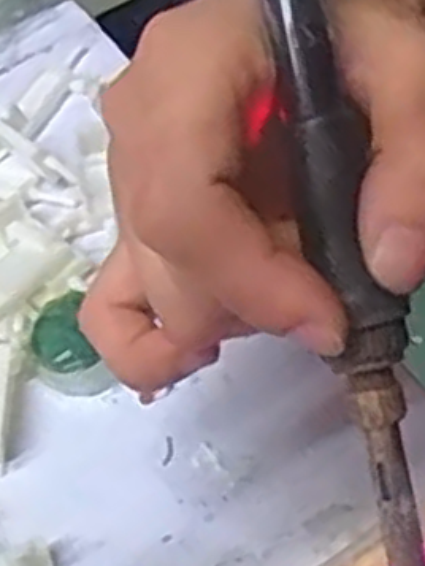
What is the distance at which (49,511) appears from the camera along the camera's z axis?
0.327 m

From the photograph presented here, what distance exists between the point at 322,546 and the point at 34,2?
0.305 m

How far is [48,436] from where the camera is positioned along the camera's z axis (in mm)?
345

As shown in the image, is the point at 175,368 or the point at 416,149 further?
the point at 175,368

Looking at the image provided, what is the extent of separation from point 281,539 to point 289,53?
6.22 inches

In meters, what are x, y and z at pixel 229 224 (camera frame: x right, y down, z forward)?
(0.003, -0.011, 0.197)

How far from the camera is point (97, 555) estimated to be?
0.316m

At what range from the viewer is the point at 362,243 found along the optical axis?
0.206 m

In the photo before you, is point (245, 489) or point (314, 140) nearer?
point (314, 140)

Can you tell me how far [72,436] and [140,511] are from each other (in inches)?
1.49

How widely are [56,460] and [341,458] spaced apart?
93 mm

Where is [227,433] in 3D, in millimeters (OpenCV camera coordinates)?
(5, 49, 335)

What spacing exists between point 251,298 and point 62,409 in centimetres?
16.7

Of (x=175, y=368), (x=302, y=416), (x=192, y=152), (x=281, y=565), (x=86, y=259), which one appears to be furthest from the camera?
(x=86, y=259)

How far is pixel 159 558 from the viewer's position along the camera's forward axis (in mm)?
312

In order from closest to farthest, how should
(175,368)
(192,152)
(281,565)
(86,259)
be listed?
1. (192,152)
2. (175,368)
3. (281,565)
4. (86,259)

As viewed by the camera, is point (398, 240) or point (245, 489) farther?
point (245, 489)

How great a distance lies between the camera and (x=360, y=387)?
21.4cm

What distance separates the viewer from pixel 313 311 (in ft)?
0.662

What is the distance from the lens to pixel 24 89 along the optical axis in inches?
17.51

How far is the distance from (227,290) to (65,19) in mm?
310

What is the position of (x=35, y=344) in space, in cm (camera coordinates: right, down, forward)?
(-5.8, 2.1, 35.0)

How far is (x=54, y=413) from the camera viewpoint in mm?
350
